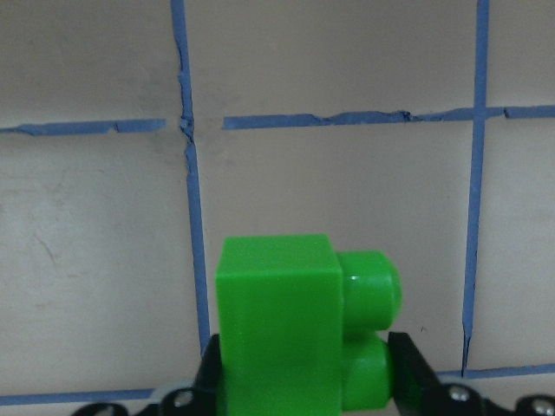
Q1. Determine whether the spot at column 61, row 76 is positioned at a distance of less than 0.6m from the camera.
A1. yes

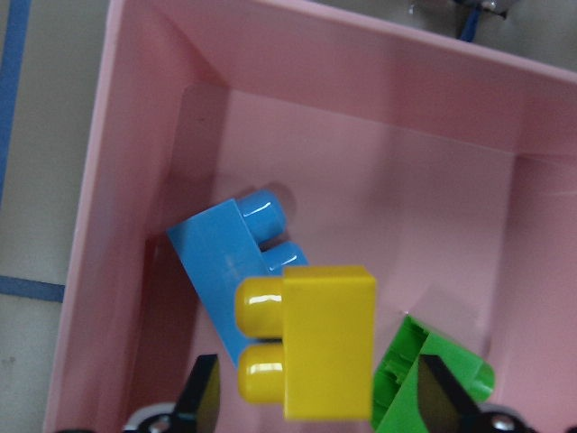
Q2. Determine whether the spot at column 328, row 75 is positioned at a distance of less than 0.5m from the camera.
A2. yes

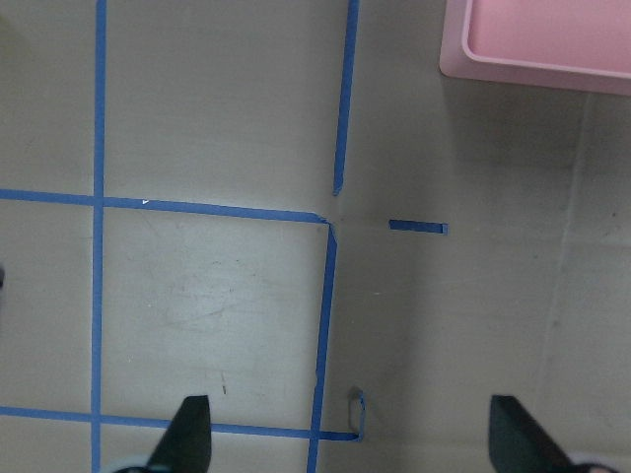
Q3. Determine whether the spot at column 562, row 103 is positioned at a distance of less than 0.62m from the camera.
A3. yes

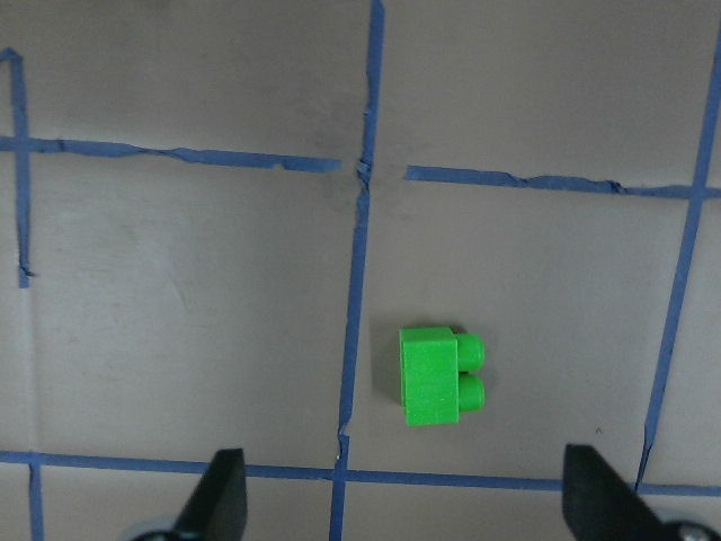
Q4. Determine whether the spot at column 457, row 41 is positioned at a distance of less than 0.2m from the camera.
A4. no

